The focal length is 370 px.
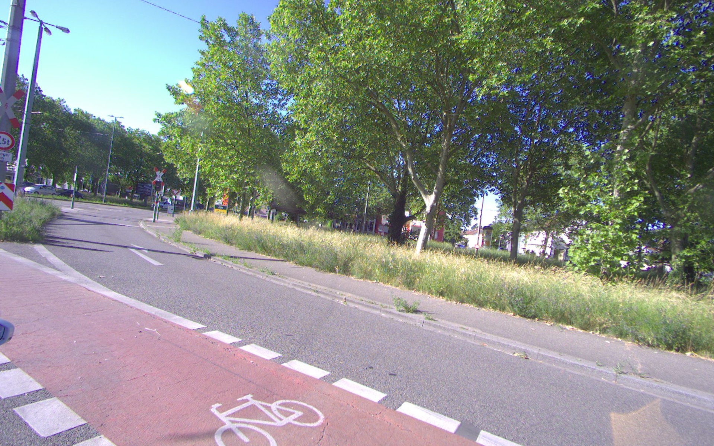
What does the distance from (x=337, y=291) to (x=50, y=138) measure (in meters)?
75.1

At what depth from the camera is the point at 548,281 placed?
9097 mm

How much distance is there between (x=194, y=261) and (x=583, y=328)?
10.7 meters

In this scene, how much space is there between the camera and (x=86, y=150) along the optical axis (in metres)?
69.2

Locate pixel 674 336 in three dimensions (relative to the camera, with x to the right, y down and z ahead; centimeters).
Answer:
(552, 174, 642)

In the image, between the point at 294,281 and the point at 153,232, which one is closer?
the point at 294,281

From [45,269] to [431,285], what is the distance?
841 cm

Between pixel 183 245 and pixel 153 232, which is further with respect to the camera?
pixel 153 232

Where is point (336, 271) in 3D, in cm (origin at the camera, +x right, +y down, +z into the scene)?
(-69, 117, 1159)

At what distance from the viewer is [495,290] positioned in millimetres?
8818

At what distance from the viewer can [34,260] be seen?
806 cm

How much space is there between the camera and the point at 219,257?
1263cm

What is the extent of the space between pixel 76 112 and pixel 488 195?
77.7 metres

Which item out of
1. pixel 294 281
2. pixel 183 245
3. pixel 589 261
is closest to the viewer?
pixel 294 281

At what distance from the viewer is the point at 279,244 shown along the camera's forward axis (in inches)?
553

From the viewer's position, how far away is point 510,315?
814cm

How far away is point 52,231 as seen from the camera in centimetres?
1424

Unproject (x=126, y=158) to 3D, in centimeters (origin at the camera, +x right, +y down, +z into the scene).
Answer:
(-5039, -1563, 7979)

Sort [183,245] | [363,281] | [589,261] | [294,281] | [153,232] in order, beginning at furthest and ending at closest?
[153,232], [183,245], [589,261], [363,281], [294,281]

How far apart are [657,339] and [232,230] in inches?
640

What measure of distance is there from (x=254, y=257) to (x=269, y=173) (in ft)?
42.2

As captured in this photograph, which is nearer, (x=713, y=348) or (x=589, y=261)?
(x=713, y=348)

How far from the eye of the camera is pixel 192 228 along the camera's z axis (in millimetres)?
20504
